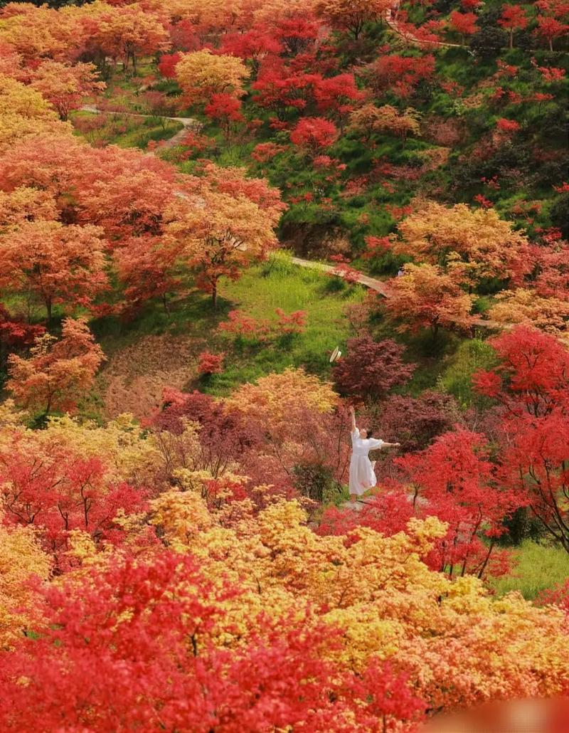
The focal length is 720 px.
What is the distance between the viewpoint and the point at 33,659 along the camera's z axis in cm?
948

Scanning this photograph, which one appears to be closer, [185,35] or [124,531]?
[124,531]

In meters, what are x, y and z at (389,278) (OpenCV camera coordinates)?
(4.99, -4.17, 34.00)

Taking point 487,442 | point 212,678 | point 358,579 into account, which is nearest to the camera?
point 212,678

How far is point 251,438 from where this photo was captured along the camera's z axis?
23016 mm

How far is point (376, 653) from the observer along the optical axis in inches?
350

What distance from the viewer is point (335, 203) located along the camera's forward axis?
39156 mm

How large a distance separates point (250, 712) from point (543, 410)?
713 inches

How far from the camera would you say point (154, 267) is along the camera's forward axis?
33.3 metres

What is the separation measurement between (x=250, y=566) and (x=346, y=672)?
235 cm

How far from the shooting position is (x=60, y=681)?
309 inches

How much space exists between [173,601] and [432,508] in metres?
7.13

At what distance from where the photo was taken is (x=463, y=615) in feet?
32.4

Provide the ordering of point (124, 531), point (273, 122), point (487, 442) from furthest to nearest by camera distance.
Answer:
point (273, 122)
point (487, 442)
point (124, 531)

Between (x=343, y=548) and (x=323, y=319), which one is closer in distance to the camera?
(x=343, y=548)

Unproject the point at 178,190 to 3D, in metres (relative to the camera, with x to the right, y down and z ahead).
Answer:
(-5.83, -9.72, 39.50)

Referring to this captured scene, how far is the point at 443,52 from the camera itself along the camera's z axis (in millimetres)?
46125

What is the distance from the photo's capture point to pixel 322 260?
37000mm

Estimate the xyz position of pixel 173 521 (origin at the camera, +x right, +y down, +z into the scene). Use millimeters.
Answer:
(-1983, 2773, 12828)

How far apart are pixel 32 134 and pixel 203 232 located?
16653mm

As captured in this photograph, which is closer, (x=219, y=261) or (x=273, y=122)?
(x=219, y=261)

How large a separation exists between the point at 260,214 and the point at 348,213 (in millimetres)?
6218

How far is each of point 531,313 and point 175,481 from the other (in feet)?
48.9
